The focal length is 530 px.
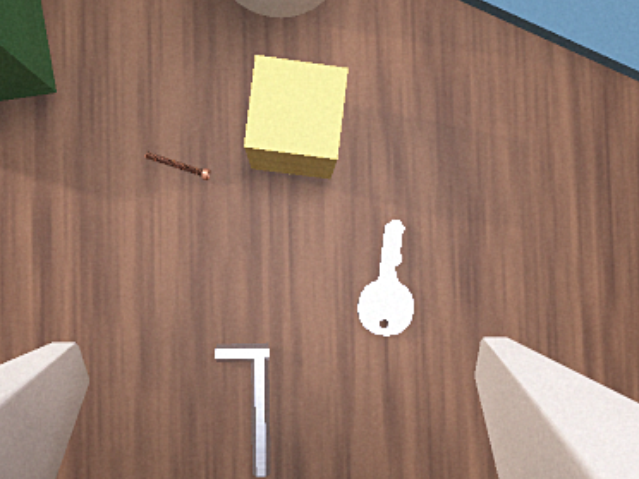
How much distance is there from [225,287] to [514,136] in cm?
14.0

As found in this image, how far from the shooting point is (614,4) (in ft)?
0.762

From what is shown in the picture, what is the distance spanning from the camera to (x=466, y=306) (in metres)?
0.222

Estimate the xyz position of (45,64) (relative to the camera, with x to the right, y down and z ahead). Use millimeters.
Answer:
(-109, -69, 216)

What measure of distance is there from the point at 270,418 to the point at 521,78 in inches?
7.15

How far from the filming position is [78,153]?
22.0cm

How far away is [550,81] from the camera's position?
0.768 ft

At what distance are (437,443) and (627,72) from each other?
0.596 feet

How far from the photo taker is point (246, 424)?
0.213m

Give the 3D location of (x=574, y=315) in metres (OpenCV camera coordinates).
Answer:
(0.111, 0.033, 0.224)

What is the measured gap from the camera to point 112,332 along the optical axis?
0.214 meters

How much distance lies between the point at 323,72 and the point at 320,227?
62 millimetres

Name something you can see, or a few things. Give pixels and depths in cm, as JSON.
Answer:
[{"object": "bolt", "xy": [179, 165], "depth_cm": 21.8}, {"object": "hex key", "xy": [258, 397], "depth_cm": 20.8}, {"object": "cube", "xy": [294, 117], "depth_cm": 19.2}]

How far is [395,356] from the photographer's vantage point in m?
0.219

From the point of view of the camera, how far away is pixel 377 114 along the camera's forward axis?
229 mm
